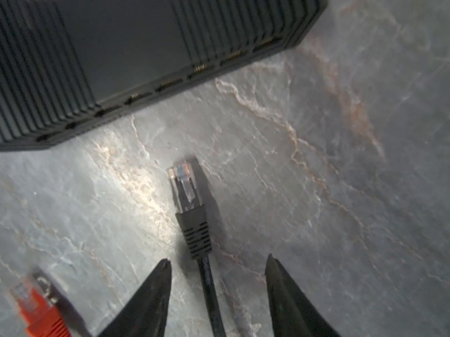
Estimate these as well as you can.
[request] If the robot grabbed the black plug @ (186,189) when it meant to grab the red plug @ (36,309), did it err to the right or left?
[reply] right
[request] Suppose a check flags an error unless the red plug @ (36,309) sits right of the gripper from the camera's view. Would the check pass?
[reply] no
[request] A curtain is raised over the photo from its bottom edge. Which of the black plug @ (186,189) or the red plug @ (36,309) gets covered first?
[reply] the red plug
